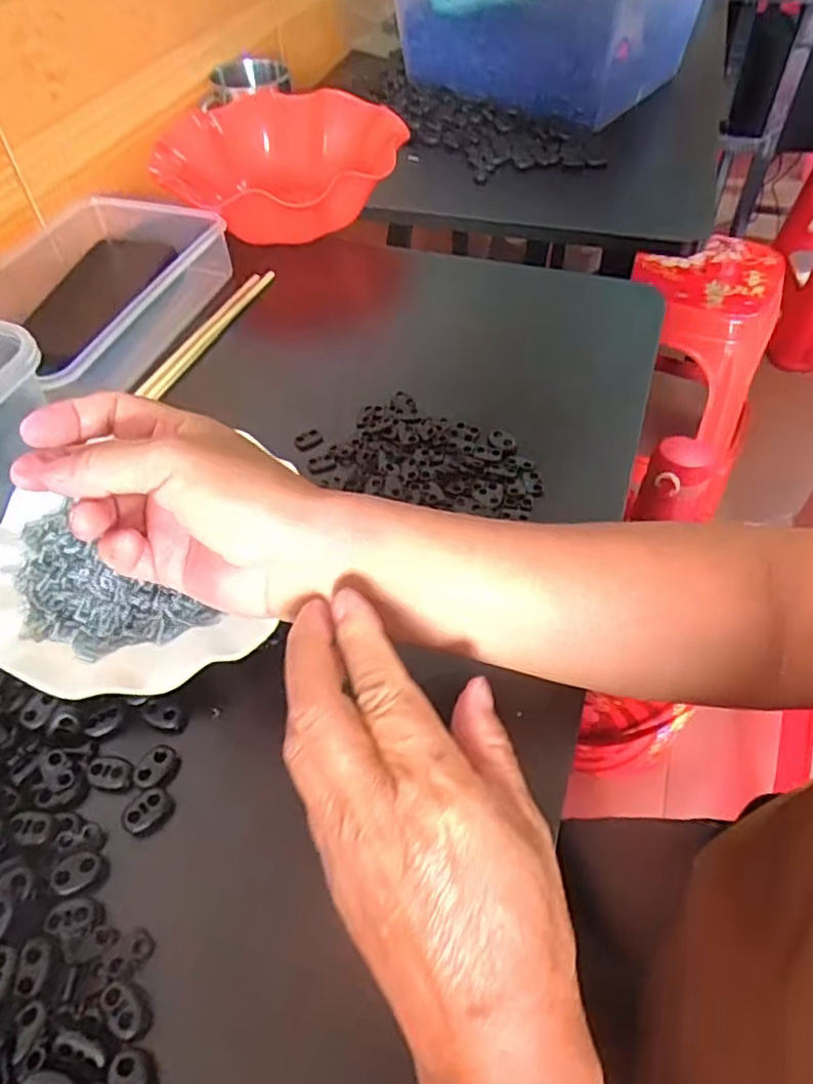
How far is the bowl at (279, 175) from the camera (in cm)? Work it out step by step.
Edges: (149, 167), (396, 161)
True span ≈ 24.3 cm
Span in pixels = √((396 − 149)² + (167 − 161)²) = 247 px
Focal length ≈ 690 px
Distance = focal length × true span ÷ span in pixels = 690 × 24.3 ÷ 247 = 67.9 cm
